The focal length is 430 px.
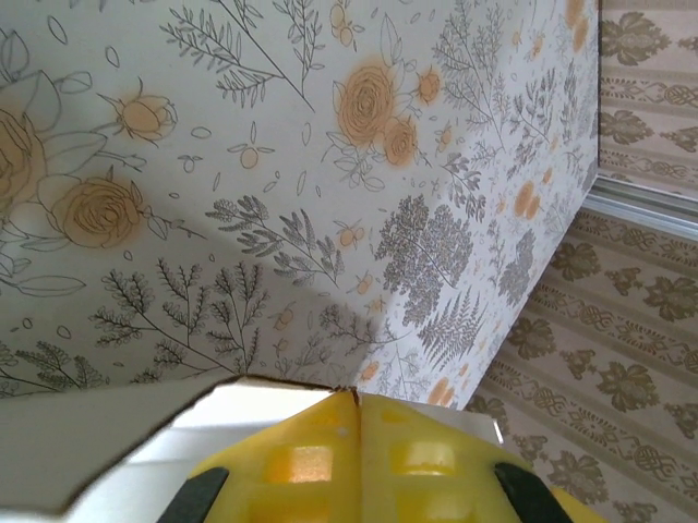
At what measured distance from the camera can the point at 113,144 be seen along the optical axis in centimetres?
14.9

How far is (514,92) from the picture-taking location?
346 mm

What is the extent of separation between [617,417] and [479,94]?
0.489 meters

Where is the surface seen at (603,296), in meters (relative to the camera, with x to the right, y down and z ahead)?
(0.374, 0.052, 0.628)

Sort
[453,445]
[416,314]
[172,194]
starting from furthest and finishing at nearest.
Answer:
1. [416,314]
2. [172,194]
3. [453,445]

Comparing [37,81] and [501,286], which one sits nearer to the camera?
[37,81]

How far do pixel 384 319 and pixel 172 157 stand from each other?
0.214m

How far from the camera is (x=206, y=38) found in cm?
15.7

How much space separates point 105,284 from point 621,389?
24.98 inches

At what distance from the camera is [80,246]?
15.3 cm

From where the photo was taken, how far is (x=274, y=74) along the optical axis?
18.3cm

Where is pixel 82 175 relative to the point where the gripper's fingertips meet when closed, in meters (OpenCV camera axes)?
(-0.095, -0.064, 0.052)

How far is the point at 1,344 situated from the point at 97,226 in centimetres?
5.2

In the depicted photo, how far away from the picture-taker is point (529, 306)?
0.670m

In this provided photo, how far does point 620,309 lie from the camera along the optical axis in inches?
24.08

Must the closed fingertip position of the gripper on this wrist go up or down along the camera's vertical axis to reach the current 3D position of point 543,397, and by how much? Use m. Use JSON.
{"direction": "down", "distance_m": 0.160}

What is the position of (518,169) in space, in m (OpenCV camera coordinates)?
(0.162, -0.091, 0.413)

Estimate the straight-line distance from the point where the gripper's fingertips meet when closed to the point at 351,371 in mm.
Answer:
243

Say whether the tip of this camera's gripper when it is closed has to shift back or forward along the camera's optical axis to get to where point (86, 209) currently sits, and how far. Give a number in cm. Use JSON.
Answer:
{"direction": "forward", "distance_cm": 5.7}

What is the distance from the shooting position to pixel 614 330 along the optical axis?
0.603 m

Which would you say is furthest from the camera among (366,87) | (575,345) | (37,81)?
(575,345)

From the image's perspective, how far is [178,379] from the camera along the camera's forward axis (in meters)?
0.210

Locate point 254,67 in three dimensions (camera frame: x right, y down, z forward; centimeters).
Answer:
(-4.1, -8.1, 17.5)

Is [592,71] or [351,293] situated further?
[592,71]

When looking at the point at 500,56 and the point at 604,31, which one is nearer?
the point at 500,56

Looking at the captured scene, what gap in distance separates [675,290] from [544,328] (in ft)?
0.591
